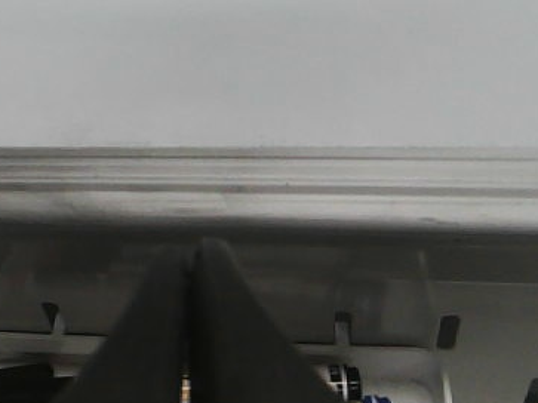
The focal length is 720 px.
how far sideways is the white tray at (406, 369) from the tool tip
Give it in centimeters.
It comes to 8.9 centimeters right.
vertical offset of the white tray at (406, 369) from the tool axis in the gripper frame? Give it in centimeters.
The gripper should go 14.1 centimeters down.
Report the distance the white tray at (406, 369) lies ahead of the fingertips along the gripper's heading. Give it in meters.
0.146 meters ahead.
